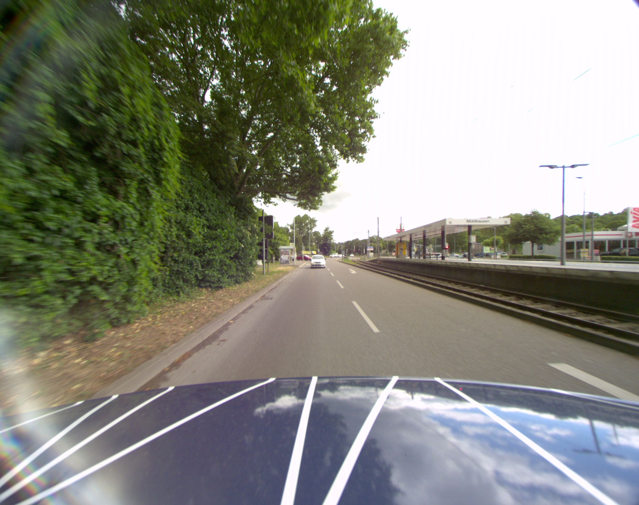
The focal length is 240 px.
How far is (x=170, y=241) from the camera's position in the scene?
21.6ft

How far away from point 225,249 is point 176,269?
2431 mm

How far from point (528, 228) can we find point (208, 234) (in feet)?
134

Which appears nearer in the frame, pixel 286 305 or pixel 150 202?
pixel 150 202

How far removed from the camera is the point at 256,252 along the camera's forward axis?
39.9ft

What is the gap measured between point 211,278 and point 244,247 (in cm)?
240

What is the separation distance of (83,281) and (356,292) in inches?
329

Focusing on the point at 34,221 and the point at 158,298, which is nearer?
the point at 34,221

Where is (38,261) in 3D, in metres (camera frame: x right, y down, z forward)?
(-3.35, 0.11, 2.78)

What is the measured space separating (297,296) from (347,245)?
46850mm

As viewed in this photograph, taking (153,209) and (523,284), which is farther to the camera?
(523,284)

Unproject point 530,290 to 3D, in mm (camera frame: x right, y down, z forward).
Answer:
(8423, 1501, 9656)

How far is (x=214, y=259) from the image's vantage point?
28.4 feet

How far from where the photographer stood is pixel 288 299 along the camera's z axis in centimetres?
913

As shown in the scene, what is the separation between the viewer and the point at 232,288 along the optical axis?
10.3 m

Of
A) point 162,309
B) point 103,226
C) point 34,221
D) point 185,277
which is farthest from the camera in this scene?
point 185,277

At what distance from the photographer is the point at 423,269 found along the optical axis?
20.0 metres

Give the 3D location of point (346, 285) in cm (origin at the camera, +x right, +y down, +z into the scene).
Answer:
(136, 170, 1213)

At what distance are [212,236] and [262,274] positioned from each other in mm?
10155

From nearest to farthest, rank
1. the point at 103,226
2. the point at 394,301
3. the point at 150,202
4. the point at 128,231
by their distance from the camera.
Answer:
the point at 103,226, the point at 128,231, the point at 150,202, the point at 394,301

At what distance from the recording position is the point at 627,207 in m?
28.8

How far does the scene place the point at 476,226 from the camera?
1546cm

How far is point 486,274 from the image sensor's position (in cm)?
1213
